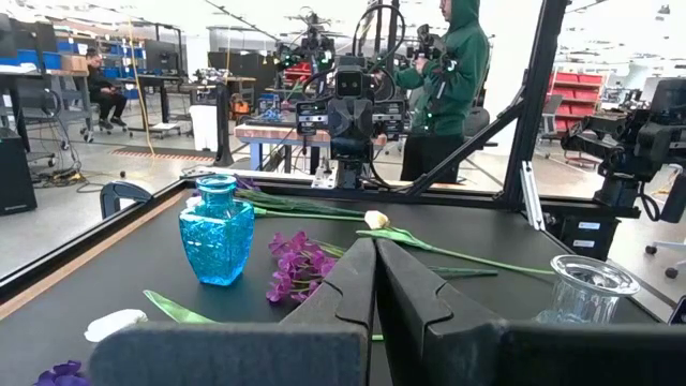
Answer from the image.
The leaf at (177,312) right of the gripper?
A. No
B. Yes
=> A.
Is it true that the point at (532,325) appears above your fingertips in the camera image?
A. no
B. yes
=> A.
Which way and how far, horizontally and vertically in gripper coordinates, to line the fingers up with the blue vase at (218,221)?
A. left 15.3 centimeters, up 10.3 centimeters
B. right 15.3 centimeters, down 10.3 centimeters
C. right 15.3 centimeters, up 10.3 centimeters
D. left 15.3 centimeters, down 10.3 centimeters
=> D.
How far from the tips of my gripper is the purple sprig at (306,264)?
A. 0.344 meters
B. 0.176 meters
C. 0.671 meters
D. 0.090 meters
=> A.
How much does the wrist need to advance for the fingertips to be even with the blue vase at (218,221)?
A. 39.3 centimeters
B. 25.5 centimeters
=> B.
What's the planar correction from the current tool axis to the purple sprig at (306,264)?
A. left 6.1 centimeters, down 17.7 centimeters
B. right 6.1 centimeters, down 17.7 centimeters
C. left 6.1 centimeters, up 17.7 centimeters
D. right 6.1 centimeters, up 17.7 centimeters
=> A.
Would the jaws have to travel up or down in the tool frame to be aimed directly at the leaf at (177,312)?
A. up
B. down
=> B.
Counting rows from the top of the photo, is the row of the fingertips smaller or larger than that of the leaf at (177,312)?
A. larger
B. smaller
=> B.
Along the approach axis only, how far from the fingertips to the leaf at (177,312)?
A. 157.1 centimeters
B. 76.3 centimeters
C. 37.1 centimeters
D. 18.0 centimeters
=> D.
